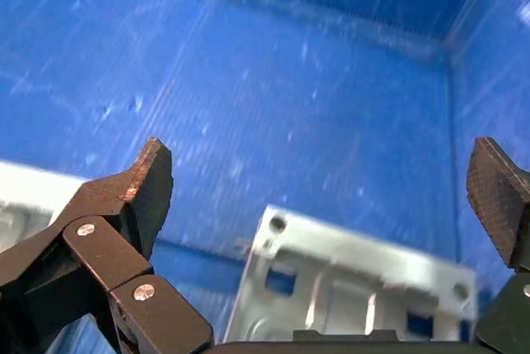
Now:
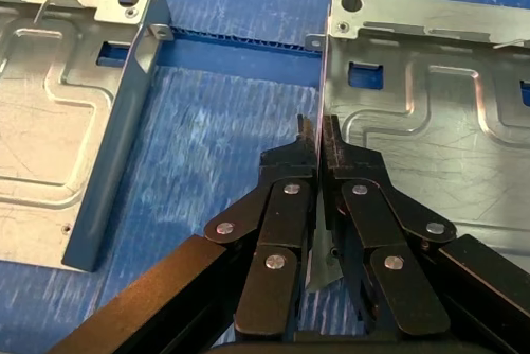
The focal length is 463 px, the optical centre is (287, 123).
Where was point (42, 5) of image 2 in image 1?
[0, 206]
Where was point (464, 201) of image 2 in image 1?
out of view
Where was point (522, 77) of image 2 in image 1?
[409, 305]
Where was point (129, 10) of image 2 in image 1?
hidden
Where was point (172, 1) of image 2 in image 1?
hidden
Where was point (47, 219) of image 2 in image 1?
out of view
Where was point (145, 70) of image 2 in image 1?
hidden
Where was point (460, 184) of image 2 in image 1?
out of view
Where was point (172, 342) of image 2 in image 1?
on the gripper
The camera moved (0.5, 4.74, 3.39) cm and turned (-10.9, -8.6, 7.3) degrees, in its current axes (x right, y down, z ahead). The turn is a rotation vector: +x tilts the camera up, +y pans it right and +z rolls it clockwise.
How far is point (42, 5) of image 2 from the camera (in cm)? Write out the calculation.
Same point in image 1: (0, 206)
Lens distortion: small
Without the rotation = (0, 206) rotated by (10.9, 8.6, -7.3) degrees = (99, 143)
Parallax in y = 143 - 5 = 138 px
Pixels from centre = 143 - 123 = 20 px
Depth = (focal length · move down - pixels from centre · move ahead) / parallax = (463 · 4.74 - 20 · 3.39) / 138 = (2194.62 - 67.8) / 138 = 2126.82 / 138 = 15.4 cm
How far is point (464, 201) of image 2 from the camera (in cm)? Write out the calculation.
Same point in image 1: out of view, so can't triangulate
Depth by eye ≈ 15.0 cm
